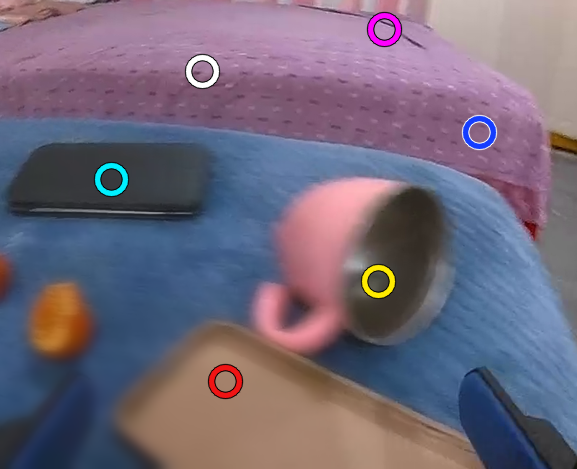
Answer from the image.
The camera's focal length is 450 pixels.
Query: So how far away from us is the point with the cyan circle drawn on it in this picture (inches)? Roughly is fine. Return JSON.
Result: {"answer_in": 12}
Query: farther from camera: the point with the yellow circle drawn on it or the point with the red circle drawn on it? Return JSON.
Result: {"answer": "point with the yellow circle drawn on it"}
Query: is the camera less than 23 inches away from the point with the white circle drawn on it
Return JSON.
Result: {"answer": false}
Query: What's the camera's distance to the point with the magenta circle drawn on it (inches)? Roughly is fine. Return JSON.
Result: {"answer_in": 59}
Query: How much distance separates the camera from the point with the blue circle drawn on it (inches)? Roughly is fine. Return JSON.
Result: {"answer_in": 34}
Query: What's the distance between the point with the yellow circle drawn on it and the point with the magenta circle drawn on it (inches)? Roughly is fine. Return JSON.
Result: {"answer_in": 59}
